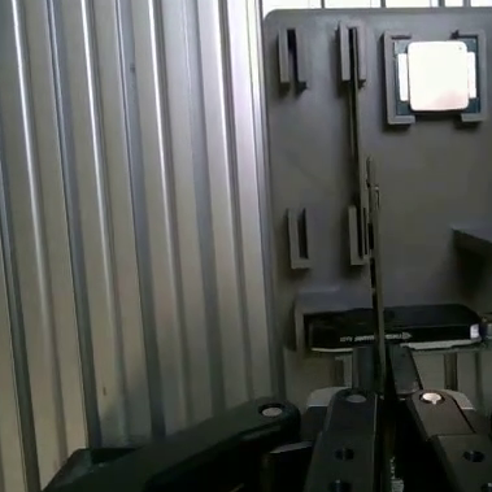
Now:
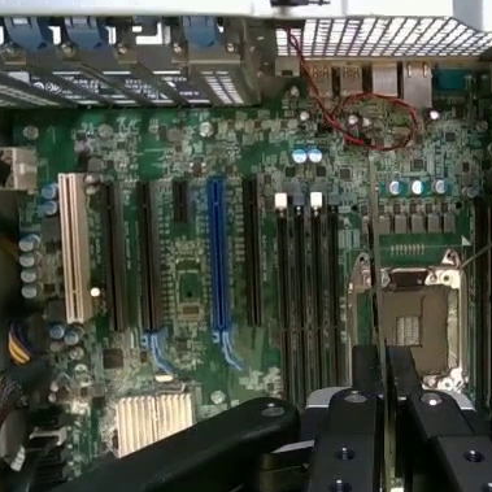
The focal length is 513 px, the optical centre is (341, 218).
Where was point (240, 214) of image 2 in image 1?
out of view
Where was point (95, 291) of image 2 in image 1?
out of view
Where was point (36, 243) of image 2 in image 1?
out of view
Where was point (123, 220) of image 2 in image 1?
out of view
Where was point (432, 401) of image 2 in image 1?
on the gripper
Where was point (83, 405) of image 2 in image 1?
out of view
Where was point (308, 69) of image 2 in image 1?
hidden
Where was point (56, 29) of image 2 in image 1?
out of view
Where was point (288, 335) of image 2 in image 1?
out of view
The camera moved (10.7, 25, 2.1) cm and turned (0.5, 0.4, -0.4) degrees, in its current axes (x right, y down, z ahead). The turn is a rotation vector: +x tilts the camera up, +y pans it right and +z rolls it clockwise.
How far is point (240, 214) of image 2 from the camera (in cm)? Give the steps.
Match in image 1: out of view, so can't triangulate
Depth by eye ~ 31.3 cm
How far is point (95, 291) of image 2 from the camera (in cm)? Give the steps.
Match in image 1: out of view, so can't triangulate
Depth by eye ~ 29.5 cm
